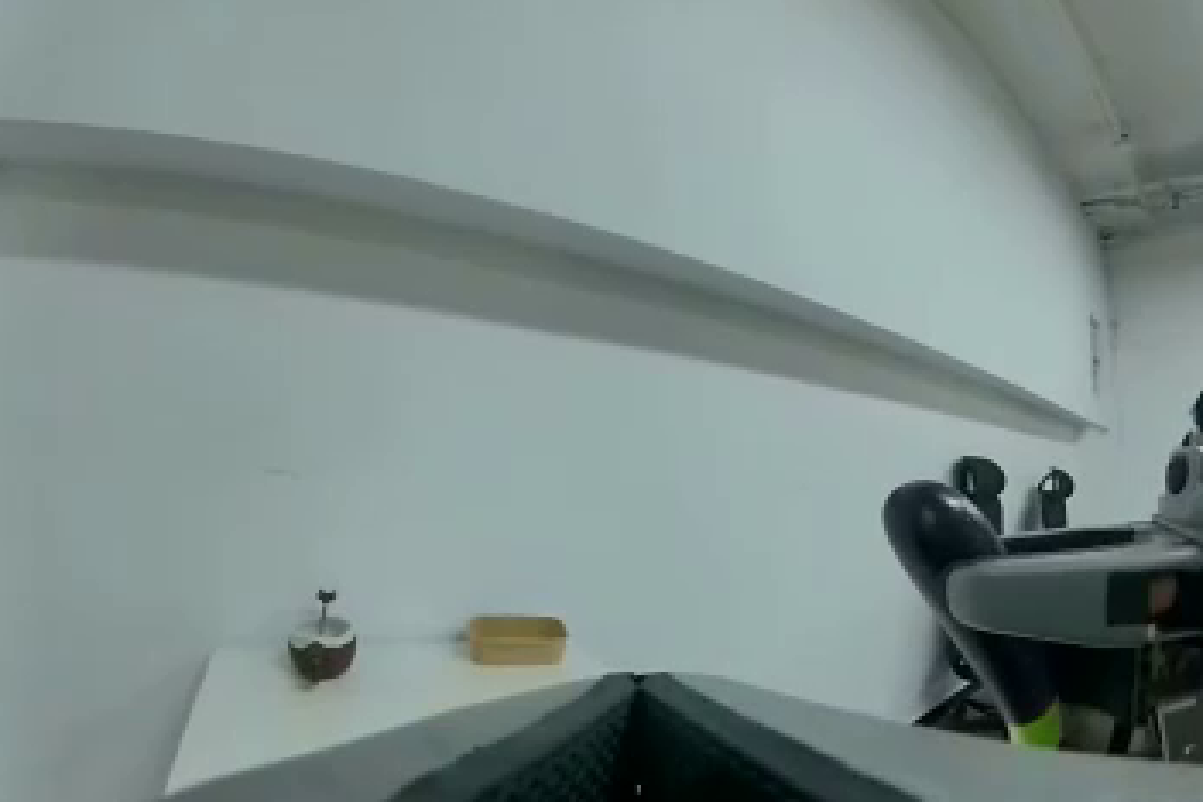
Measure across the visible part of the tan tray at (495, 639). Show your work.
True span ≈ 16.5 cm
Edges: (467, 640), (567, 640)
Span in the image = 567 − 467 = 100 px
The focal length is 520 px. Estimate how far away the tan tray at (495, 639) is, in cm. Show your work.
Depth = focal length × true span ÷ span in the image = 520 × 16.5 ÷ 100 = 85.8 cm
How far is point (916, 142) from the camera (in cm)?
145.5
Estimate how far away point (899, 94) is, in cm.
142.0
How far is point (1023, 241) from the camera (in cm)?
198.4
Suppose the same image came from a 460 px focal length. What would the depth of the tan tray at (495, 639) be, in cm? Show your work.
Depth = focal length × true span ÷ span in the image = 460 × 16.5 ÷ 100 = 75.9 cm
